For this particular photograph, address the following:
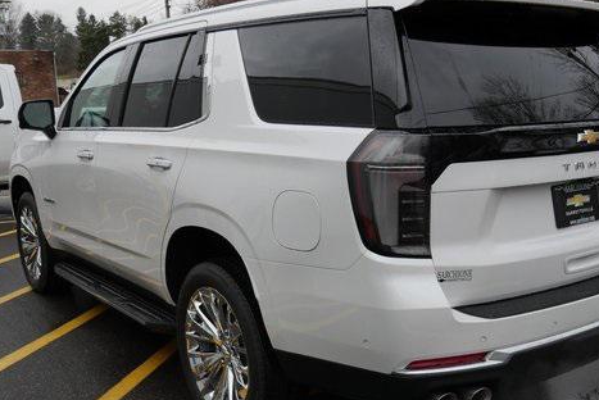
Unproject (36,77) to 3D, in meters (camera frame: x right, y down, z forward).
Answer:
(-11.16, -5.19, 30.34)

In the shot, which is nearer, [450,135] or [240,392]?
[450,135]

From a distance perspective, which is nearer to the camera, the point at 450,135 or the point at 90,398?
the point at 450,135

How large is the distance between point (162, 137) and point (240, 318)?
1.08 metres

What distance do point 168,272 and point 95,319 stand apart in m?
1.76

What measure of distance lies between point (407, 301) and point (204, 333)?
4.23 ft

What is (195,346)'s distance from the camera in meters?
3.35

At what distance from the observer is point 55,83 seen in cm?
3091

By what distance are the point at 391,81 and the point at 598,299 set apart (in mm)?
1189

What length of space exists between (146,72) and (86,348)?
1.81 metres

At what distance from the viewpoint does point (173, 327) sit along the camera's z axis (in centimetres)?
354

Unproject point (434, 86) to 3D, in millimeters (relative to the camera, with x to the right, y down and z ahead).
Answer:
(472, -397, 2412)

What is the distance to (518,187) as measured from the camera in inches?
96.7

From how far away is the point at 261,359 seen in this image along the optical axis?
2818mm

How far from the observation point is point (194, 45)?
3460 mm

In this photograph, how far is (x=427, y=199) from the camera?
231 cm

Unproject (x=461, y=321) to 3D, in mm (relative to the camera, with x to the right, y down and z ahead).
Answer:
(552, 414, 2321)

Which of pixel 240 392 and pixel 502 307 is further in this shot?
pixel 240 392

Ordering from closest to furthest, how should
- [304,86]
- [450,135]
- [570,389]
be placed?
1. [450,135]
2. [304,86]
3. [570,389]

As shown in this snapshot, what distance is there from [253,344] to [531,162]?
1318 millimetres

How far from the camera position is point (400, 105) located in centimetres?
235

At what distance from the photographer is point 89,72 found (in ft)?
15.5

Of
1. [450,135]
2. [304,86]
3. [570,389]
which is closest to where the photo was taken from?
[450,135]
